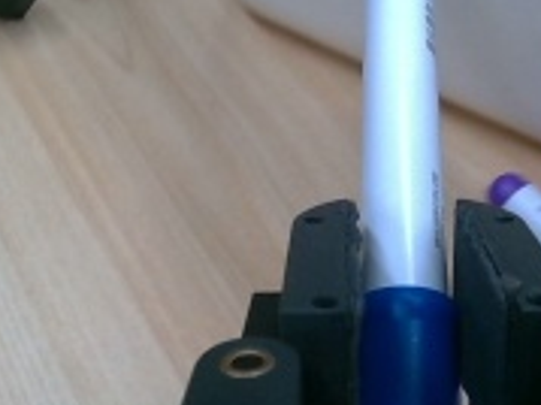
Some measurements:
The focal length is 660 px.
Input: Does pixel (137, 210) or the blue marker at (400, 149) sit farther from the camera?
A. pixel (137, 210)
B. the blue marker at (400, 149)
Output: A
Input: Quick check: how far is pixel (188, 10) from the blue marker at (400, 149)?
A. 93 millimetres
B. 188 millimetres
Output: B
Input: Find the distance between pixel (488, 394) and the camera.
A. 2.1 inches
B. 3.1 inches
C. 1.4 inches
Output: B
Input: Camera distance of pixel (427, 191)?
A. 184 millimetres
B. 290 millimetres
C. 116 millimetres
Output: C
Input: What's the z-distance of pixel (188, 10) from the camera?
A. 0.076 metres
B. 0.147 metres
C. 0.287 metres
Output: C
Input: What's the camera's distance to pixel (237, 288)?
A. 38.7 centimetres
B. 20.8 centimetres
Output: B
